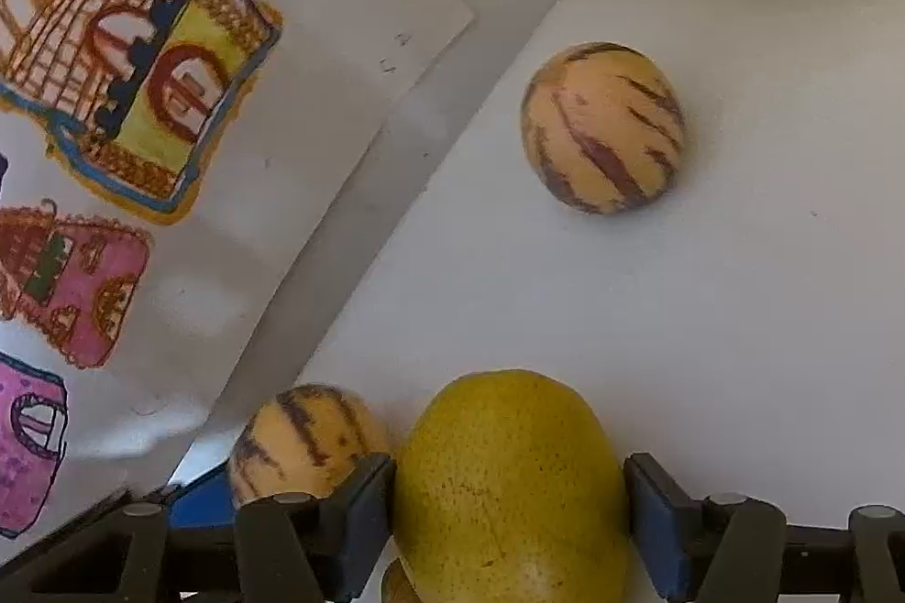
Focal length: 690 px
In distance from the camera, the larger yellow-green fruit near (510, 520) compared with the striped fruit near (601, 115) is closer.
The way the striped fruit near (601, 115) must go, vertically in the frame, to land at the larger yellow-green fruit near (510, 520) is down.
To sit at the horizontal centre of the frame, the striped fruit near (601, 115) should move left.
